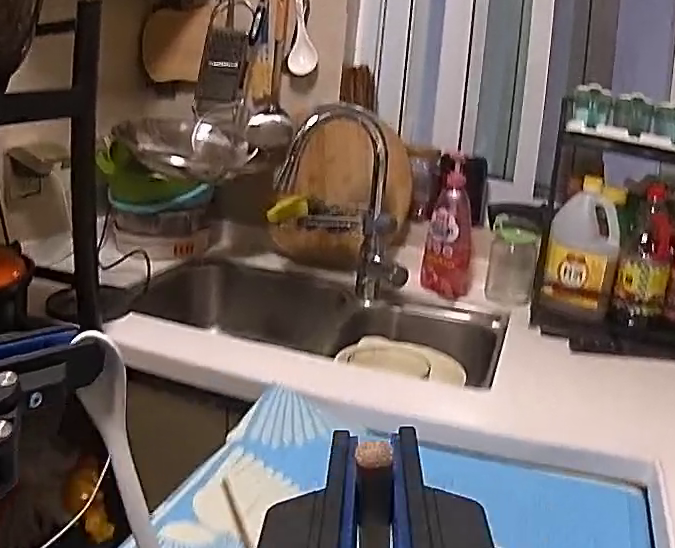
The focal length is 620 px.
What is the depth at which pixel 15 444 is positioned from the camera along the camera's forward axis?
153 millimetres

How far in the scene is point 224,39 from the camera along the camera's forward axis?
1.332m

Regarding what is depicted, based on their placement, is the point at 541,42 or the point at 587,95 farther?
the point at 541,42

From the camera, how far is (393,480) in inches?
4.14

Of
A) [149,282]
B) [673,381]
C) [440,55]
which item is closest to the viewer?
[673,381]

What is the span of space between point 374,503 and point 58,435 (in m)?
1.004

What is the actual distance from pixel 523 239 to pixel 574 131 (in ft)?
0.822

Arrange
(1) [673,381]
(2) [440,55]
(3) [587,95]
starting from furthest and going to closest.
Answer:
(2) [440,55]
(3) [587,95]
(1) [673,381]

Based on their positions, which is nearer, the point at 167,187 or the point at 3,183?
the point at 3,183

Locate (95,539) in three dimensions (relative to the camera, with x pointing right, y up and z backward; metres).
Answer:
(-0.434, -0.462, -0.952)

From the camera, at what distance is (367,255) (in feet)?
3.947

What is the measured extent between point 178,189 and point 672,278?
0.988 meters

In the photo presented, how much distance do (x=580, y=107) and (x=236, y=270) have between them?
78.2 cm

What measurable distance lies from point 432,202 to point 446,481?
70.9 cm

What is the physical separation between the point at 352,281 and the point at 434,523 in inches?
46.82

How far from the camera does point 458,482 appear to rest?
2.242 feet

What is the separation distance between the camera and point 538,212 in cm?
124.6

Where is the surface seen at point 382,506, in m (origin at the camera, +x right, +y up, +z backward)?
(0.008, -0.043, -0.108)

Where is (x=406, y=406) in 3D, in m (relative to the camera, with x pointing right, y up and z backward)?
(0.089, -0.171, -0.779)

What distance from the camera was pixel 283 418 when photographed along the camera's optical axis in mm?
757

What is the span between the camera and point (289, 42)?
1287mm

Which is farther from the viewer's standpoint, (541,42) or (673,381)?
(541,42)

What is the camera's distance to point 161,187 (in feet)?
4.055
